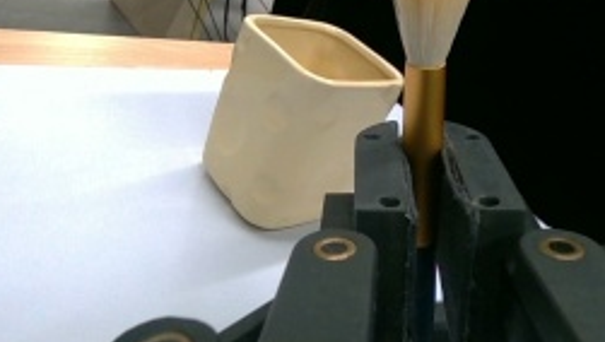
| the cup at pixel (300, 121) distance from viewpoint | 27.6 cm |
| sensor-to-pixel (249, 237) distance | 31.8 cm |
| depth of pixel (179, 18) | 168.0 cm |
| pixel (222, 25) or pixel (283, 145) in front | pixel (283, 145) |
| more remote of pixel (473, 78) and pixel (78, 8) | pixel (78, 8) |
